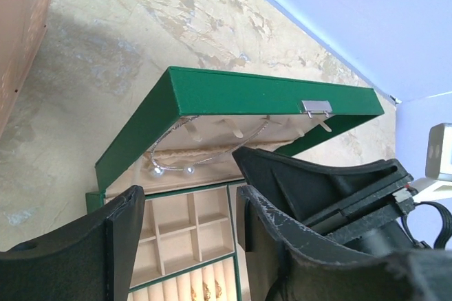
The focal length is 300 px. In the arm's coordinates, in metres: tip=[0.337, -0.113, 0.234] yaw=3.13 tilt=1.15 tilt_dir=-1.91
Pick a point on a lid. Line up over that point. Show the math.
Lid: at (208, 112)
Going straight down, the gripper lands at: (87, 199)
Offset right in the picture ≈ 0.006 m
Offset up in the picture ≈ 0.041 m
Picture right, in the arm's axes = (cos(yaw), sin(yaw)) = (cos(3.13), sin(3.13)) = (-1.000, 0.012)
Picture up, in the arm's axes = (-sin(yaw), cos(yaw)) = (-0.012, -1.000)
Move = offset right * picture right + offset up * picture up = 0.006 * (-1.000, 0.012) + 0.041 * (-0.012, -1.000) = (-0.006, -0.041) m
New position = tip + move = (0.337, -0.113) + (-0.006, -0.041) = (0.331, -0.154) m
Distance to move = sqrt((-0.006)^2 + (-0.041)^2) = 0.041 m
Lined up to begin with (within 0.02 m)? 0.041 >= 0.02, so no
